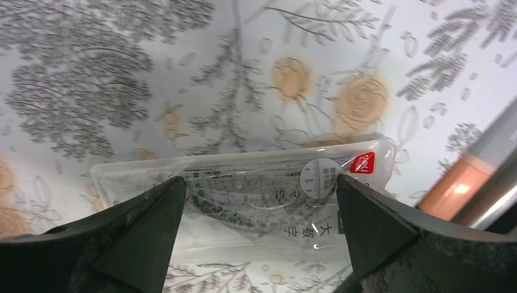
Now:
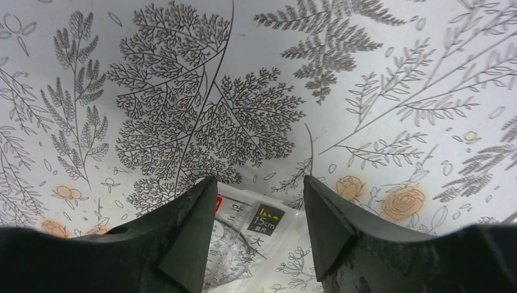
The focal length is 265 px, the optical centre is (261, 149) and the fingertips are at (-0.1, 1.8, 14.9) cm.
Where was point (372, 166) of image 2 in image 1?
[316, 42]
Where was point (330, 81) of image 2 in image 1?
out of view
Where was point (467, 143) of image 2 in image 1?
[431, 4]
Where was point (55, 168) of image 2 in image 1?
out of view
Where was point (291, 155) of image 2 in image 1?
[210, 24]
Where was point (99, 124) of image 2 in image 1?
out of view
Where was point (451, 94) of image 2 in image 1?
out of view
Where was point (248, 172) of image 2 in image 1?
[159, 53]
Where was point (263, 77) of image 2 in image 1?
out of view
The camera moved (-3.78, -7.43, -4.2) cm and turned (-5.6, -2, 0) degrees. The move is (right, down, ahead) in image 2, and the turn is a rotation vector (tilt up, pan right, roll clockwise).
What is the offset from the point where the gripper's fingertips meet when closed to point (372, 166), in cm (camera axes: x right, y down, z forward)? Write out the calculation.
In image 1: (316, 42)
Lens distortion: small
With the camera's turn undone = (316, 42) rotated by (5.6, 2, 0) degrees = (329, 9)
Shift in y = 9 - 166 = -157 px
Pixels from centre = 9 - 149 = -140 px
Depth = (focal length · move down - pixels from centre · move ahead) / shift = (265 · (-7.43) - (-140) · (-4.2)) / (-157) = (-1968.95 - 588) / (-157) = -2556.95 / (-157) = 16.3 cm
Right of the camera = (x - centre x) · depth / focal length = (372 - 261) · 16.3 / 265 = 6.8 cm
Down from the camera = (y - centre y) · depth / focal length = (166 - 149) · 16.3 / 265 = 1.0 cm
From the fingertips = (right, down, depth) - fingertips = (6.8, 1.0, 16.3) - (-0.1, 1.8, 14.9) = (6.9, -0.8, 1.4) cm
Is that point where the fingertips would close? no
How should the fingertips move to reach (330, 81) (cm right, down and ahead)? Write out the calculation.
In image 1: out of view, so can't triangulate
Estimated depth ≈ 13.7 cm
Right of the camera = (x - centre x) · depth / focal length = (330 - 261) · 13.7 / 265 = 3.6 cm
Down from the camera = (y - centre y) · depth / focal length = (81 - 149) · 13.7 / 265 = -3.5 cm
From the fingertips = (right, down, depth) - fingertips = (3.6, -3.5, 13.7) - (-0.1, 1.8, 14.9) = (3.7, -5.3, -1.2) cm
Is that point where the fingertips would close? no
